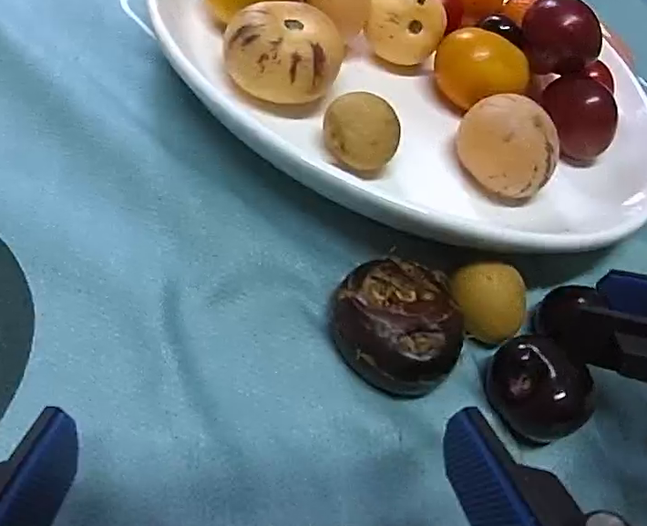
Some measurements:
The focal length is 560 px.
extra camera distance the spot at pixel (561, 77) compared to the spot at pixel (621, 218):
1.6in
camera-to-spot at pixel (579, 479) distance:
6.3in
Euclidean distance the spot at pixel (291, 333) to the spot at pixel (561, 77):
7.0in
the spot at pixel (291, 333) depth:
6.4in
